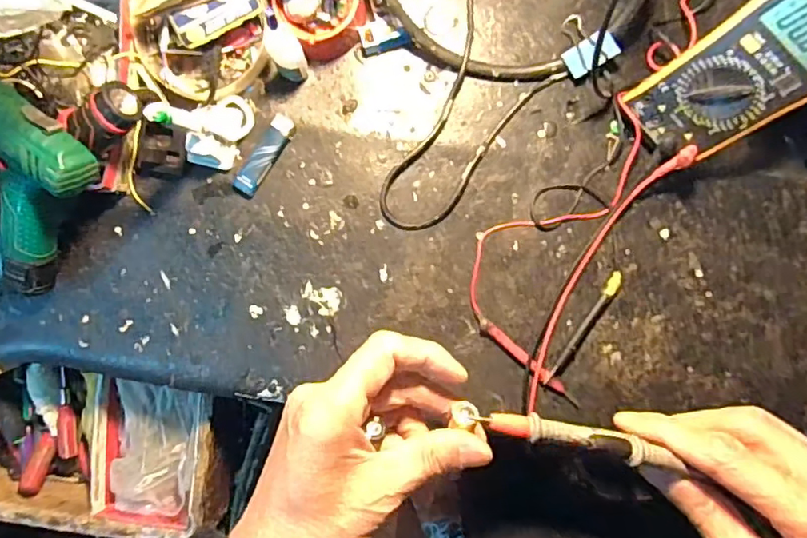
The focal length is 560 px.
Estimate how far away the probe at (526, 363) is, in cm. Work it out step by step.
Edges: (478, 320), (578, 405)
Real span ≈ 11.9 cm
Span in pixels = sqrt((578 - 478)^2 + (405 - 320)^2) = 131 px
Distance = focal length * real span / span in pixels = 560 * 11.9 / 131 = 50.9 cm
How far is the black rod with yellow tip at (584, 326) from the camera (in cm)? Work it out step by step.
Edges: (621, 271), (552, 377)
Real span ≈ 11.4 cm
Span in pixels = sqrt((621 - 552)^2 + (377 - 271)^2) = 126 px
Distance = focal length * real span / span in pixels = 560 * 11.4 / 126 = 50.7 cm
